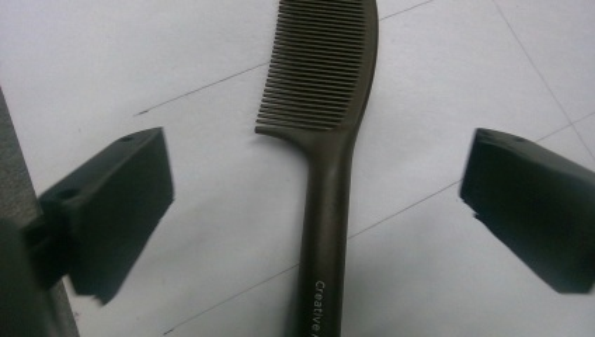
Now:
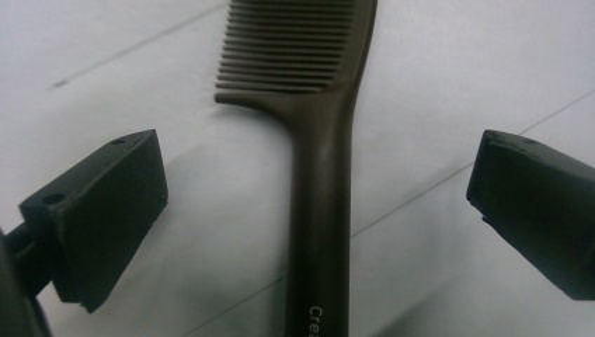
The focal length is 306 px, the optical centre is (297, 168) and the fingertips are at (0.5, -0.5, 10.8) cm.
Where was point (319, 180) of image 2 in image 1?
[327, 193]
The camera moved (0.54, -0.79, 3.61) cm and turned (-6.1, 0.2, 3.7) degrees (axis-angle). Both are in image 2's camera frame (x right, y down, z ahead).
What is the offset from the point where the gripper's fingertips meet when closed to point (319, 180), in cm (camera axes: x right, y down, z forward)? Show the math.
In image 1: (327, 193)
Lens distortion: small
Corrected for the turn = (327, 193) rotated by (6.1, -0.2, -3.7) degrees = (326, 158)
Disparity in y = 158 - 180 = -22 px
Pixels from centre = 158 - 168 = -10 px
Depth = (focal length × move down - pixels from centre × move ahead) / disparity = (306 × (-0.79) - (-10) × 3.61) / (-22) = (-241.74 - (-36.1)) / (-22) = -205.64 / (-22) = 9.3 cm
Right of the camera = (x - centre x) × depth / focal length = (319 - 297) × 9.3 / 306 = 0.7 cm
Down from the camera = (y - centre y) × depth / focal length = (180 - 168) × 9.3 / 306 = 0.4 cm
Offset = (right, down, depth) - fingertips = (0.7, 0.4, 9.3) - (0.5, -0.5, 10.8) = (0.2, 0.9, -1.5) cm
Would closing now pinch that exact spot? yes
